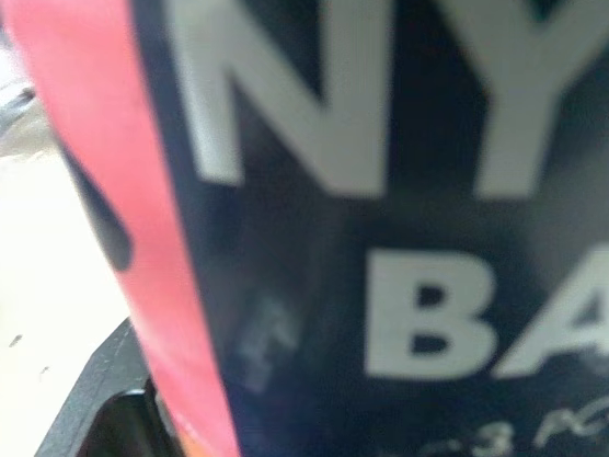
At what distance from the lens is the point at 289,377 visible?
0.049 m

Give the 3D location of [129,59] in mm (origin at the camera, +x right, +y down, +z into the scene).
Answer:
(-15, -15, 37)

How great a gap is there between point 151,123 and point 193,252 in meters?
0.013

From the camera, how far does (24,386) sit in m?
0.109

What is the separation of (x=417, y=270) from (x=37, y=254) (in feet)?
0.500

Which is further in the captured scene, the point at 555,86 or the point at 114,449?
the point at 114,449

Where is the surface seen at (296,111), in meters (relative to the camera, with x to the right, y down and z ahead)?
(-0.001, -0.010, 0.036)

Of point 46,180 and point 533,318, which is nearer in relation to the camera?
point 533,318

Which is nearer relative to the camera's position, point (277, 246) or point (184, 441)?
point (277, 246)

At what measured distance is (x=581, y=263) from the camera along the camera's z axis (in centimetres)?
4.0

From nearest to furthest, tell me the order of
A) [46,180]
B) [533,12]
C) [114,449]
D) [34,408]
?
[533,12] → [114,449] → [34,408] → [46,180]

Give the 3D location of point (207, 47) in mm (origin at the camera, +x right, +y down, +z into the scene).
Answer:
(-8, -15, 35)

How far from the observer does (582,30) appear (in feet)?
0.102

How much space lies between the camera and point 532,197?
0.036 metres

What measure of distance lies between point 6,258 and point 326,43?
6.30 inches

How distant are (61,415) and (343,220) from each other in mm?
50

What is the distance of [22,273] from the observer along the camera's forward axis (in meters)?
0.144

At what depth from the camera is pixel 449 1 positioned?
0.030 metres

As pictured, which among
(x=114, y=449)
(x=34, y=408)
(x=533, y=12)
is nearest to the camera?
(x=533, y=12)

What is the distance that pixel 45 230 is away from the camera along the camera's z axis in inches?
6.40

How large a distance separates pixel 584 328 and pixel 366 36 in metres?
0.037

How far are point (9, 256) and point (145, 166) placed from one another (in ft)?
0.461

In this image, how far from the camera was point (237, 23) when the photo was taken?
34mm
